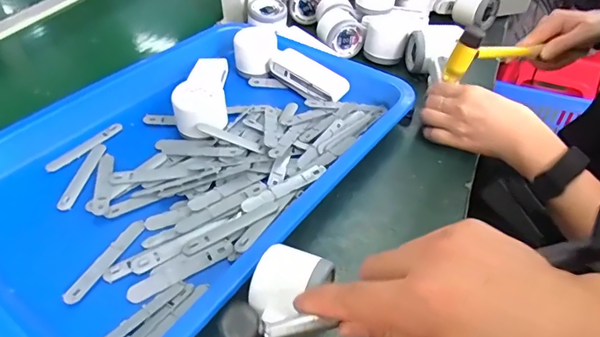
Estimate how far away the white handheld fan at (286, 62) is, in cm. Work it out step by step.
Opposite edges: (237, 31), (339, 100)
Real size: about 16.5 cm
Size in the image = sqrt((339 - 237)^2 + (100 - 31)^2) = 123 px
Focal length: about 440 px
Depth = focal length * real size / size in the image = 440 * 16.5 / 123 = 59.0 cm
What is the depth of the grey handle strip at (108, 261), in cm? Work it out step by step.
Opposite edges: (142, 221), (65, 303)
Real size: about 10.1 cm
Size in the image = sqrt((142 - 65)^2 + (303 - 221)^2) = 112 px
Depth = focal length * real size / size in the image = 440 * 10.1 / 112 = 39.7 cm
